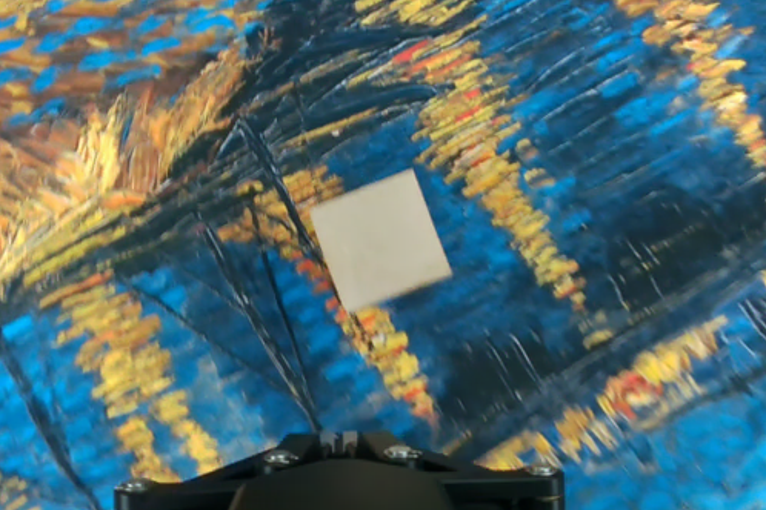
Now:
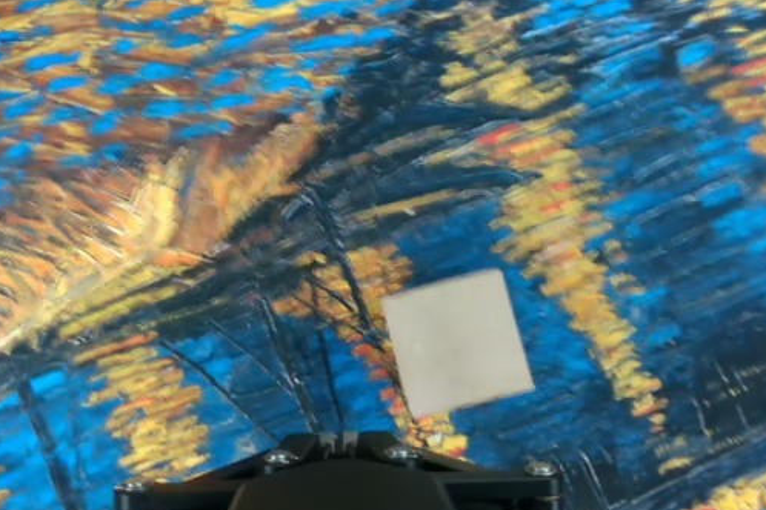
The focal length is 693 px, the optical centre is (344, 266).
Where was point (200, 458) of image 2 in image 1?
[166, 381]
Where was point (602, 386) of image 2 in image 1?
[524, 274]
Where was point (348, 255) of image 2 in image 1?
[283, 180]
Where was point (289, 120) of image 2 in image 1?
[218, 58]
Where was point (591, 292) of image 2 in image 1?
[507, 189]
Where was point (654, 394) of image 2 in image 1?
[573, 275]
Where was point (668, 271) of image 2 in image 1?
[576, 161]
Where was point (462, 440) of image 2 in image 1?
[403, 337]
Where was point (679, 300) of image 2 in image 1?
[588, 187]
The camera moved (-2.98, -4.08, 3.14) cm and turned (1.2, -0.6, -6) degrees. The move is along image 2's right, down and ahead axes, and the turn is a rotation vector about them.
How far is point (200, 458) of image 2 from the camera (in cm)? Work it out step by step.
In image 1: (166, 381)
Lens distortion: small
With the camera's turn undone = (166, 381) rotated by (-1.2, 0.6, 6) degrees = (161, 377)
Disparity in y = 377 - 458 = -81 px
Pixels from centre = 377 - 266 = 111 px
Depth = (focal length * move down - pixels from centre * move ahead) / disparity = (693 * (-4.08) - 111 * 3.14) / (-81) = (-2827.44 - 348.54) / (-81) = -3175.98 / (-81) = 39.2 cm
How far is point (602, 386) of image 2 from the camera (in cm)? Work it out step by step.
In image 1: (524, 274)
Lens distortion: small
With the camera's turn undone = (524, 274) rotated by (-1.2, 0.6, 6) degrees = (529, 308)
Disparity in y = 308 - 386 = -78 px
Pixels from centre = 308 - 266 = 42 px
Depth = (focal length * move down - pixels from centre * move ahead) / disparity = (693 * (-4.08) - 42 * 3.14) / (-78) = (-2827.44 - 131.88) / (-78) = -2959.32 / (-78) = 37.9 cm
